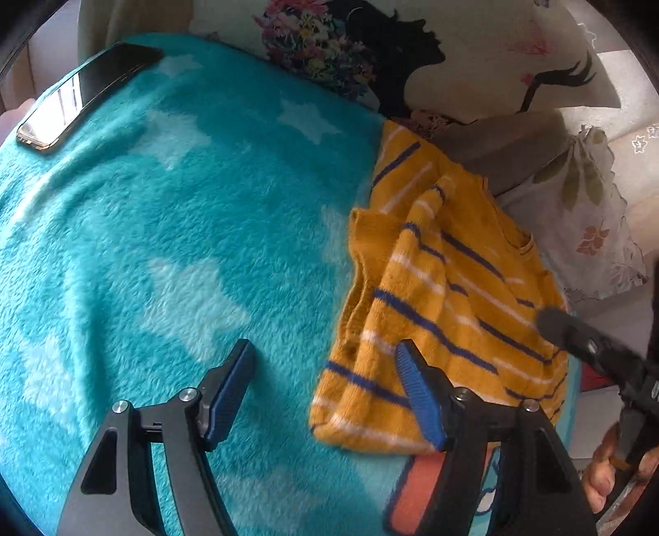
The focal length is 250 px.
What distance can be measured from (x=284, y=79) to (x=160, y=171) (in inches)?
6.42

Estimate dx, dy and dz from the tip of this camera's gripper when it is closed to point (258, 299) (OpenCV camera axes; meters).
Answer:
(-0.036, -0.022, 0.001)

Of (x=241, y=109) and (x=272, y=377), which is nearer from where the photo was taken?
(x=272, y=377)

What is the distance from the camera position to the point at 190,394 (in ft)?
0.23

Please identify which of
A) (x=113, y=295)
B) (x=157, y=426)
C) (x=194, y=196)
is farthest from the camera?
(x=194, y=196)

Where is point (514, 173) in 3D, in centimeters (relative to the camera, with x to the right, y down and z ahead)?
(27.7, -15.1, 27.6)

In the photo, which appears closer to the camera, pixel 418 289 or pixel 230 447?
pixel 230 447

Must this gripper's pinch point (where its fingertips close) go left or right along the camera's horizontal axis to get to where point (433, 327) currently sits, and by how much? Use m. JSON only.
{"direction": "right", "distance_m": 0.059}

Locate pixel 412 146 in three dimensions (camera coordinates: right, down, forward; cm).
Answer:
(7.3, -11.1, 19.0)

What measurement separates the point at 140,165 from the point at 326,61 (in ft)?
0.57

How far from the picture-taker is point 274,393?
0.12 metres

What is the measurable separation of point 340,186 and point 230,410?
6.34 inches

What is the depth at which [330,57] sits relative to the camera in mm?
158

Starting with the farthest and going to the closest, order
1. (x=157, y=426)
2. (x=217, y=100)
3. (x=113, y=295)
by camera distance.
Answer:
(x=217, y=100), (x=113, y=295), (x=157, y=426)

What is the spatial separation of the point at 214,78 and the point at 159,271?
0.19 meters

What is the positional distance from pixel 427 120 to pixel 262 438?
311 millimetres

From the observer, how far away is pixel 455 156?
0.31m

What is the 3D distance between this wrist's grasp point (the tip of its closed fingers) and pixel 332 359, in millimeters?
11

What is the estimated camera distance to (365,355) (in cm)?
11.5

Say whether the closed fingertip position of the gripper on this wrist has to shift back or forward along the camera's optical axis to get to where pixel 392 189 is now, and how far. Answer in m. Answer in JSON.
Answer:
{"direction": "forward", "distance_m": 0.037}

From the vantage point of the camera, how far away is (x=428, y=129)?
0.24m

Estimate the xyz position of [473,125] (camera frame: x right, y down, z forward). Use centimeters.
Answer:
(19.6, -20.1, 25.2)

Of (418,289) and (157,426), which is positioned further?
(418,289)

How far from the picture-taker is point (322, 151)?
185 mm

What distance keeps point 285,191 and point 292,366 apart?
0.357 feet

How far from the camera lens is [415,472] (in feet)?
0.44

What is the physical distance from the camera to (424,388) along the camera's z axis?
7.9cm
